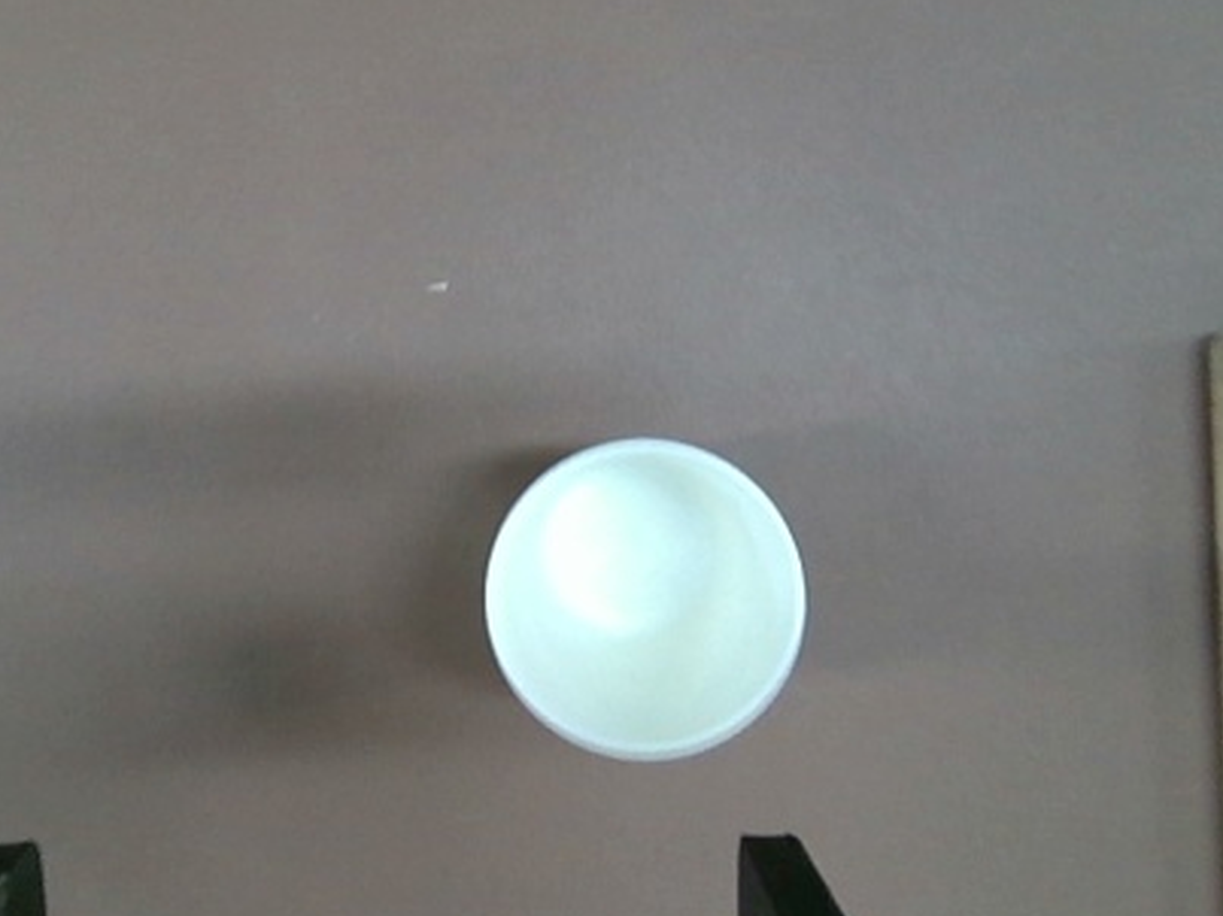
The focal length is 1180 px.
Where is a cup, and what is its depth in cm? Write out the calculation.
Location: (647, 599)
Edge pixels: (484, 600), (805, 600)
Size in the image = 805 − 484 = 321 px
Actual size ≈ 8.7 cm
Distance from the camera = focal length × actual size ÷ size in the image = 1180 × 8.7 ÷ 321 = 32.0 cm
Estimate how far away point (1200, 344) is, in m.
0.347
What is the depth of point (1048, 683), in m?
0.355
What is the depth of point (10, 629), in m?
0.379
